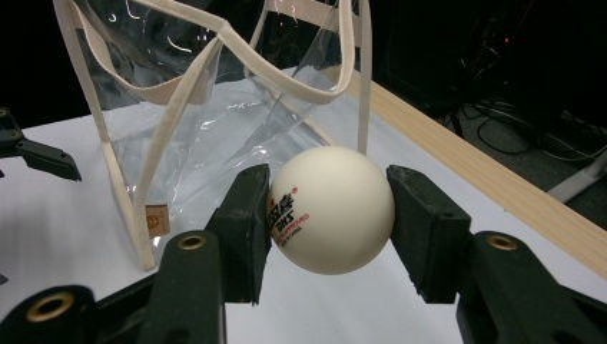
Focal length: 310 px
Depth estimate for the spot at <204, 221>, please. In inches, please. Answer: 12
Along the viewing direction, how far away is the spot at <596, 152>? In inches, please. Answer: 54
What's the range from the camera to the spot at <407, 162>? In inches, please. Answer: 15
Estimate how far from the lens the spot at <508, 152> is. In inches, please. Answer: 56
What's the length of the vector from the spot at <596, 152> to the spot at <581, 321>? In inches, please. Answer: 73
